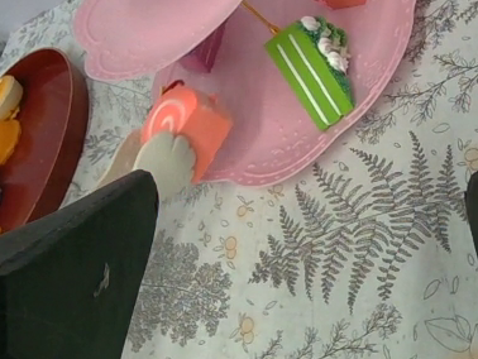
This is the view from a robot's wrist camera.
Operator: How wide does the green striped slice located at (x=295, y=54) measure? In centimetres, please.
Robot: 2.8 centimetres
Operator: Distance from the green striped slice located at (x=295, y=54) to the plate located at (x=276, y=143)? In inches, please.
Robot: 2.7 inches
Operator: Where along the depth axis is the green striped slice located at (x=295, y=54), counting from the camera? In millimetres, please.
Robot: 362 millimetres
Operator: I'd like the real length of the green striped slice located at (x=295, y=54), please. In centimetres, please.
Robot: 6.9 centimetres
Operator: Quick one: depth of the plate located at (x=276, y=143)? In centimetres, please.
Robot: 39.3 centimetres
